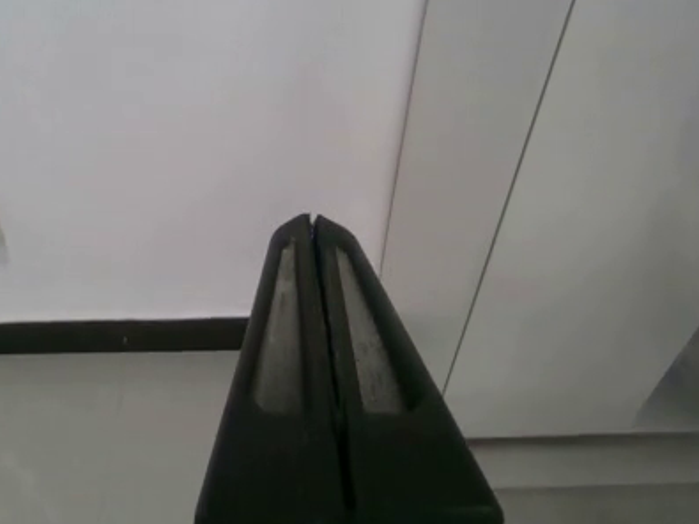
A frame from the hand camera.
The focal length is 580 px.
pixel x=476, y=395 depth (from camera) (centimeters)	54.4
range to pixel x=193, y=413 (centimeters)	66.3
camera-to-pixel x=468, y=289 distance (centimeters)	45.9
pixel x=572, y=321 depth (centimeters)	49.2
